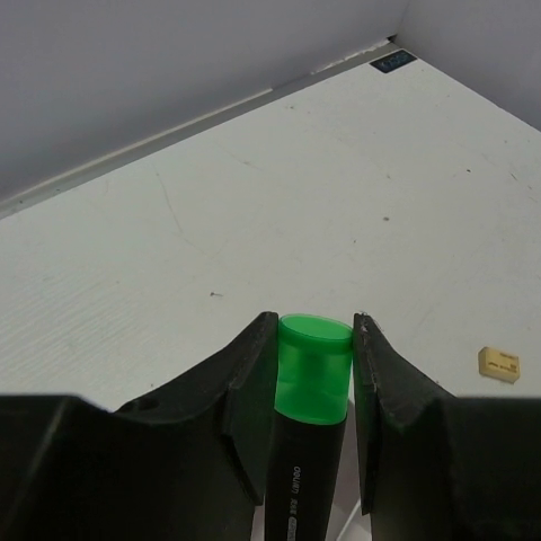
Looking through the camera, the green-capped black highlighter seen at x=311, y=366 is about 131 mm away.
